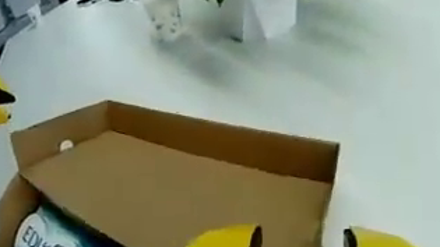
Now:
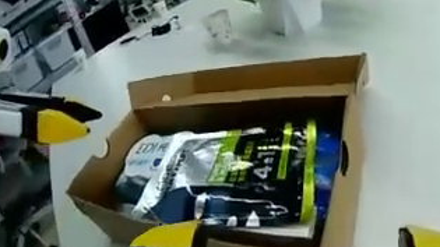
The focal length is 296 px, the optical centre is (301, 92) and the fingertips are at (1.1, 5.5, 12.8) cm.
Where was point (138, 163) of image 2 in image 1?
out of view
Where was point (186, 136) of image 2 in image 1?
[70, 244]
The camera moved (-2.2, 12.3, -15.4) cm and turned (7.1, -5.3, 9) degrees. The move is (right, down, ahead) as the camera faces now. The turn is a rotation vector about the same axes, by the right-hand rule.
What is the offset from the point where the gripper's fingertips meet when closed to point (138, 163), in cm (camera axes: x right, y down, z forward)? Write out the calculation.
Match in image 1: out of view, so can't triangulate
Depth: about 29.1 cm
Right of the camera: about -18.3 cm
Down from the camera: about 8.1 cm
Offset = (right, down, depth) - fingertips = (-18.3, 8.1, 29.1) - (1.1, 5.5, 12.8) = (-19.4, 2.6, 16.3) cm
Would the fingertips close on that exact spot? no
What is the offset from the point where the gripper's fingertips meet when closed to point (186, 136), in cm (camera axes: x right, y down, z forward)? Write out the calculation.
Match in image 1: (70, 244)
Lens distortion: too large to triangulate
Depth: about 30.9 cm
Right of the camera: about -12.8 cm
Down from the camera: about 4.9 cm
Offset = (right, down, depth) - fingertips = (-12.8, 4.9, 30.9) - (1.1, 5.5, 12.8) = (-13.9, -0.6, 18.1) cm
Would the fingertips close on that exact spot? no
